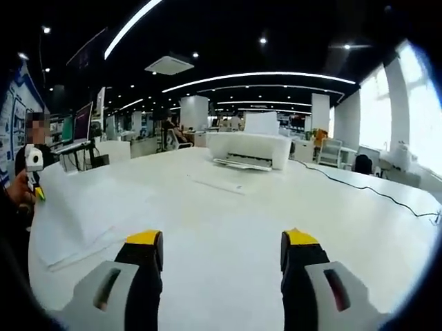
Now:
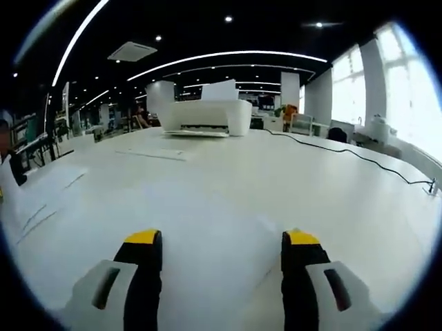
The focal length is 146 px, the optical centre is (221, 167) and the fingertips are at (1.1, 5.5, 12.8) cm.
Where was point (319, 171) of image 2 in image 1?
[343, 209]
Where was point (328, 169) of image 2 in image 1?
[352, 206]
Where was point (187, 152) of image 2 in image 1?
[243, 186]
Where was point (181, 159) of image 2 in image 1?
[241, 193]
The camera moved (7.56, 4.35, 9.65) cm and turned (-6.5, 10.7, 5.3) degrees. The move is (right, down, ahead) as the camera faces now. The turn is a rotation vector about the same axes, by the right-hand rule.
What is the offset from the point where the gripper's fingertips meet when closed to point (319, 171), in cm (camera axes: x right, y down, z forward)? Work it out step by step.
Match in image 1: (343, 209)
Lens distortion: too large to triangulate
Depth by eye ≈ 24.8 cm
Right of the camera ≈ 20.0 cm
Down from the camera ≈ 0.7 cm
From the fingertips = (right, down, depth) - fingertips = (20.0, 0.7, 24.8) - (1.1, 5.5, 12.8) = (18.9, -4.8, 12.0) cm
Between the fingers? no
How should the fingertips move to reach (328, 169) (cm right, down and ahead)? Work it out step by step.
Match in image 1: (352, 206)
Lens distortion: too large to triangulate
Depth by eye ≈ 25.2 cm
Right of the camera ≈ 23.1 cm
Down from the camera ≈ 0.5 cm
From the fingertips = (right, down, depth) - fingertips = (23.1, 0.5, 25.2) - (1.1, 5.5, 12.8) = (22.0, -5.0, 12.4) cm
Between the fingers? no
